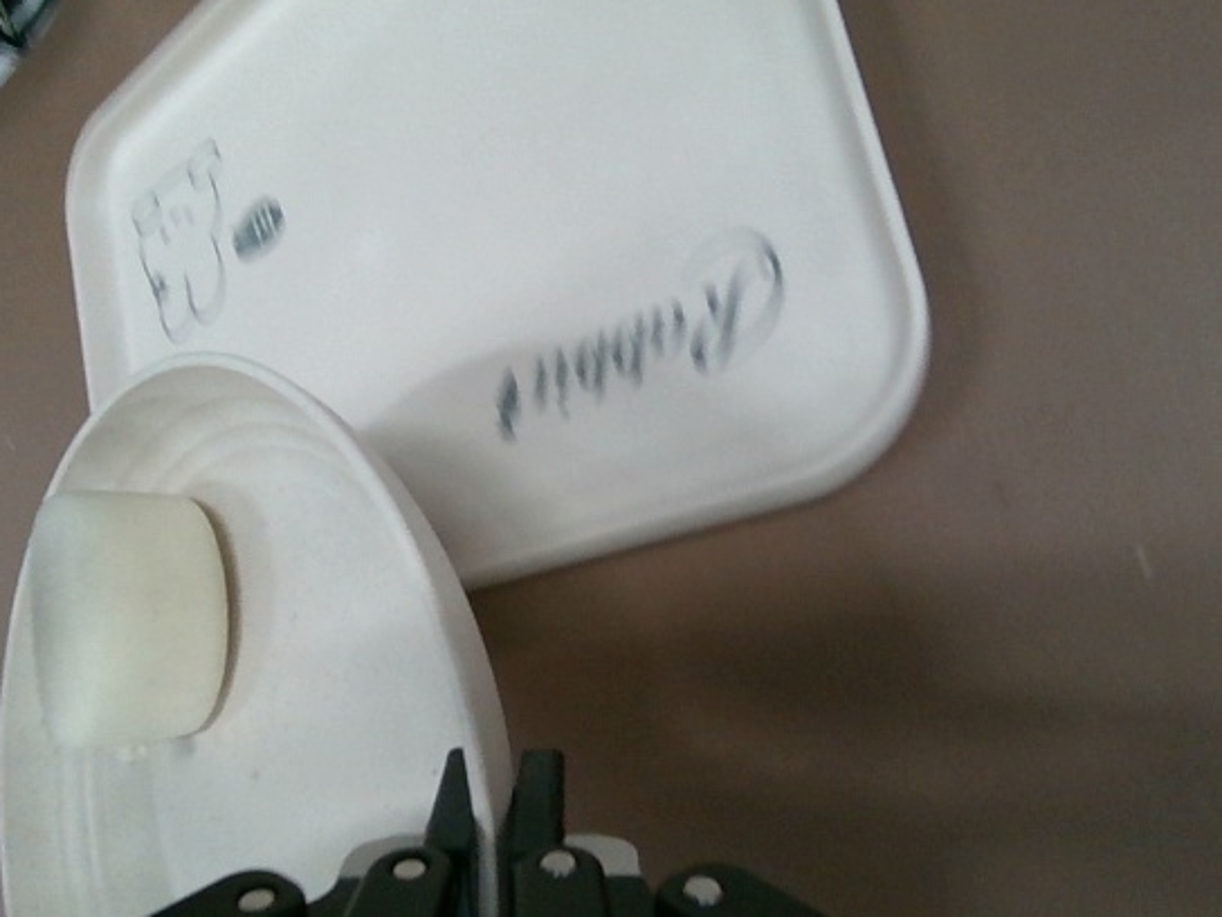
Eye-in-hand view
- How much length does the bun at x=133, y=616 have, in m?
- 0.067 metres
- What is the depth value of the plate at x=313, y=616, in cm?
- 21.4 centimetres
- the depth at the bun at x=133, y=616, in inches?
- 8.5 inches
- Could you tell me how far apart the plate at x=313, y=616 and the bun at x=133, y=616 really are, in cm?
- 4.6 centimetres
